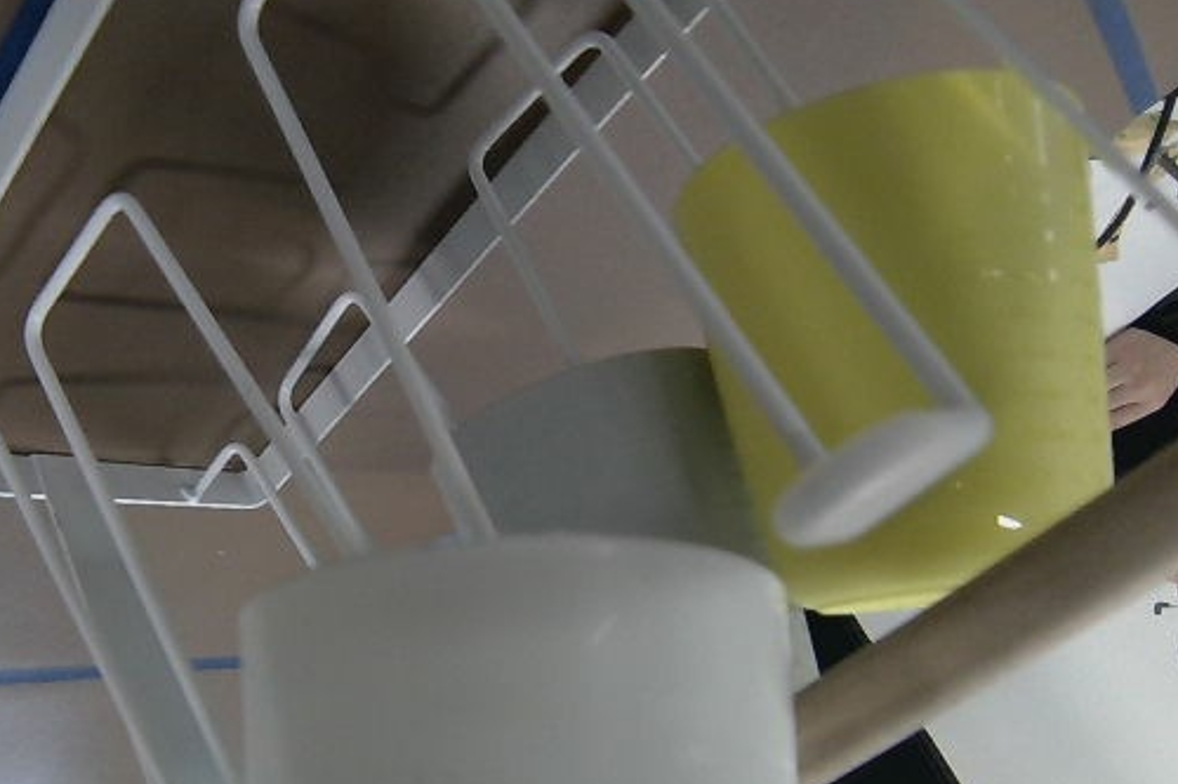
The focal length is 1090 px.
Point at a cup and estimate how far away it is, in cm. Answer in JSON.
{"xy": [519, 742], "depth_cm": 9.3}
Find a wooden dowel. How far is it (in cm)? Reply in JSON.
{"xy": [1117, 547], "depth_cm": 13.7}
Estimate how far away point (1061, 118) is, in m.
0.187
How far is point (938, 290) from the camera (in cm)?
17.8
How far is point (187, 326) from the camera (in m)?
0.286
